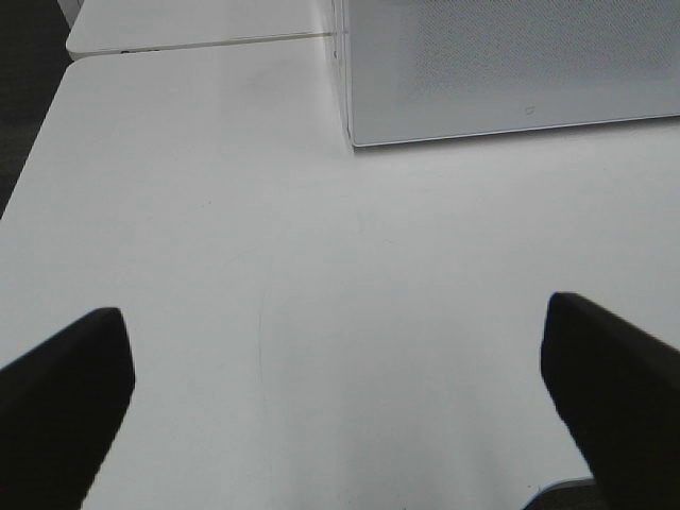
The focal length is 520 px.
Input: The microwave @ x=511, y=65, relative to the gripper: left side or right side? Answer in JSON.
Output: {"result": "right"}
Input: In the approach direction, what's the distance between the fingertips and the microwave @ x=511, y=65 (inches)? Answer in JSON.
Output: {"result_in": 15.0}
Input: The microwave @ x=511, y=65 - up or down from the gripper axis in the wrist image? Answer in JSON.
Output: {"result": "up"}
